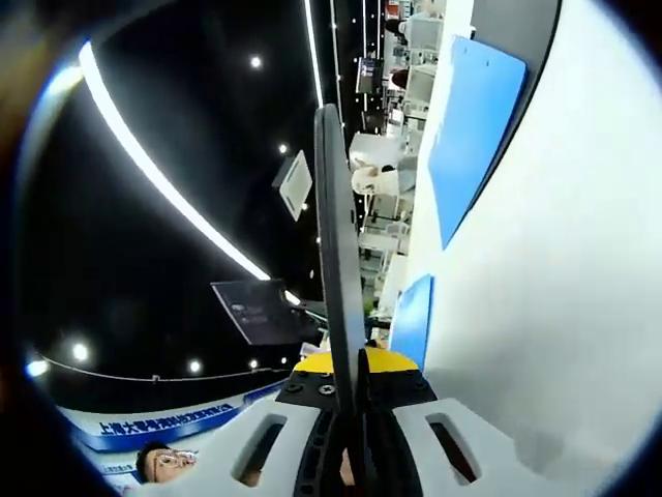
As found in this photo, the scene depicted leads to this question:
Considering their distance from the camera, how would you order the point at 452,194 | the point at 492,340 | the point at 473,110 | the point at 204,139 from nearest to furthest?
1. the point at 492,340
2. the point at 473,110
3. the point at 452,194
4. the point at 204,139

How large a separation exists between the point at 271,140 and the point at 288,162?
507 millimetres

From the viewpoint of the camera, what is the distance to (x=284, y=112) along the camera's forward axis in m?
3.02

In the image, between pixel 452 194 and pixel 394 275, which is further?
pixel 394 275

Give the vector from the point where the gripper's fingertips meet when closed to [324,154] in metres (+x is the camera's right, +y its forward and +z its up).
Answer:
(-0.022, -0.052, 0.092)

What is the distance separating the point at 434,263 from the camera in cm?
43.6

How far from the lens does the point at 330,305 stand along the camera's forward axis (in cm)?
7.5

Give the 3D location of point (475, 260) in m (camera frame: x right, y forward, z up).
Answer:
(0.147, 0.238, -0.011)

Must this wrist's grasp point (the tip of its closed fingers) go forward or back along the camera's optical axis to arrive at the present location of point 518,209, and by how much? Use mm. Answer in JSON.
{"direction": "forward", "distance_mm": 24}

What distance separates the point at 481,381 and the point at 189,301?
295.6 centimetres

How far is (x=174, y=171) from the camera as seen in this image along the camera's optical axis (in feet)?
5.10

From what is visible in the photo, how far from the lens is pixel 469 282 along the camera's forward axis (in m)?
0.24

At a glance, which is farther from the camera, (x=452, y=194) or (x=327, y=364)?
(x=452, y=194)

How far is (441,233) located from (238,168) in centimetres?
290.0

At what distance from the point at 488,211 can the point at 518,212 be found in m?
0.07

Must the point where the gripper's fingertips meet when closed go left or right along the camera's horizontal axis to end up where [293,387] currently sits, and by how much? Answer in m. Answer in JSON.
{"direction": "left", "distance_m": 0.037}

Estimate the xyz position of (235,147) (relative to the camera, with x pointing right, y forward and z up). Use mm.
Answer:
(-1547, 2318, 1355)

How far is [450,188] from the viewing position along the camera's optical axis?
0.38 metres

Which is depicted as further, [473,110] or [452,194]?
[452,194]

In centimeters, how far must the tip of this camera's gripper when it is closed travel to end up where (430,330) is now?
26.9

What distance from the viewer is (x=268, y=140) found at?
289.2cm

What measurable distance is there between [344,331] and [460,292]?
0.24m

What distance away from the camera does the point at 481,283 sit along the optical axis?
0.683ft

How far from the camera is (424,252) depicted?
0.58 metres

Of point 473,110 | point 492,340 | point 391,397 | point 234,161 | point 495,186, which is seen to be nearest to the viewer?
point 391,397

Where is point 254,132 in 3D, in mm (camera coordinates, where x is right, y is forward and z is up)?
(-1414, 2559, 1704)

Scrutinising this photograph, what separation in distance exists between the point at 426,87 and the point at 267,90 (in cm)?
224.6
